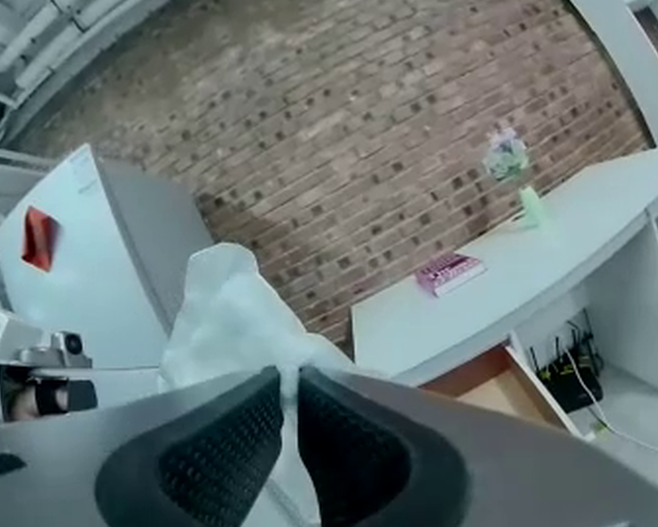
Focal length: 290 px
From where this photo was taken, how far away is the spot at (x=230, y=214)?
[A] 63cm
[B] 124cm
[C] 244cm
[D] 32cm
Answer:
[B]
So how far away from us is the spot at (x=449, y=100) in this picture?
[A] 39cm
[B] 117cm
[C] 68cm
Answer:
[B]
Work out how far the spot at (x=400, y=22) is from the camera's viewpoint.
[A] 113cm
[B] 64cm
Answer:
[A]
